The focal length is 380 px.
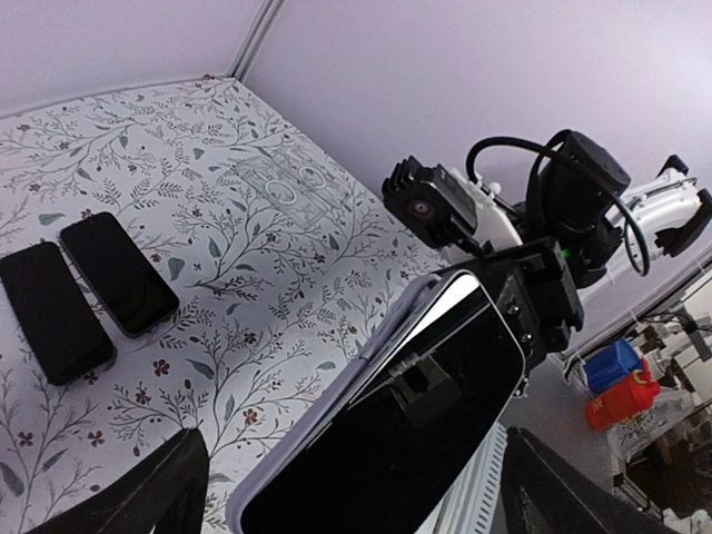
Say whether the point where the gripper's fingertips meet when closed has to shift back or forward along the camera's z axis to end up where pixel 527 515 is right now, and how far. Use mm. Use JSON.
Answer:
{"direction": "back", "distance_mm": 18}

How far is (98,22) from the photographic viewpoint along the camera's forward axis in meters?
0.40

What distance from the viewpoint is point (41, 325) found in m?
0.25

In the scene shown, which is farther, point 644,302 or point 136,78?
point 644,302

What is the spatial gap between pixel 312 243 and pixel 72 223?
324mm

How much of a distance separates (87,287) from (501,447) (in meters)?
0.56

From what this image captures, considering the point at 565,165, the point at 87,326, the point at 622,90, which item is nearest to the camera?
the point at 565,165

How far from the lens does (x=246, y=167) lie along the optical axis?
57.4cm

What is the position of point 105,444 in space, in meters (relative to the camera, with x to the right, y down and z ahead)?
(-0.201, 0.148, 0.239)

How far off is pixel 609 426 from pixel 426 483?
80.3 cm

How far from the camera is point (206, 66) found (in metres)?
0.69

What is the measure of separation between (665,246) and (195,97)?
804mm

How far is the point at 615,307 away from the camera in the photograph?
677 millimetres

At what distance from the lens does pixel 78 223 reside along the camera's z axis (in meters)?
0.33

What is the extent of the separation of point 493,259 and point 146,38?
642 mm

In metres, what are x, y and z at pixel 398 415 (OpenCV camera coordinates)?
(0.016, 0.052, 0.120)

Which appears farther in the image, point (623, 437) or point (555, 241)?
point (623, 437)

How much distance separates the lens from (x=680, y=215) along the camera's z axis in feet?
1.06

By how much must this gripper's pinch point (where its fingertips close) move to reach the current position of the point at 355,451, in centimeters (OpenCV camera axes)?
(0.0, 0.6, 1.4)

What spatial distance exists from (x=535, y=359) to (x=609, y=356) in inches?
29.11

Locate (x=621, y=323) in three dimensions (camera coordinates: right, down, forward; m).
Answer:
(0.577, 0.131, 0.669)

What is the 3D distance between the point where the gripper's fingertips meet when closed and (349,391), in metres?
0.02

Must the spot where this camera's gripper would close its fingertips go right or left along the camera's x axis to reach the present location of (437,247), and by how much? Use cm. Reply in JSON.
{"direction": "right", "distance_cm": 5.0}

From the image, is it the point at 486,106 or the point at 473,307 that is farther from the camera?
the point at 486,106

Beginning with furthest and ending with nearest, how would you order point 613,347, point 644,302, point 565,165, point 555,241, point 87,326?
point 613,347 → point 644,302 → point 87,326 → point 565,165 → point 555,241

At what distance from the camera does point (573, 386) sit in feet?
2.38

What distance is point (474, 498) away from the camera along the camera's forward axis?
398 mm
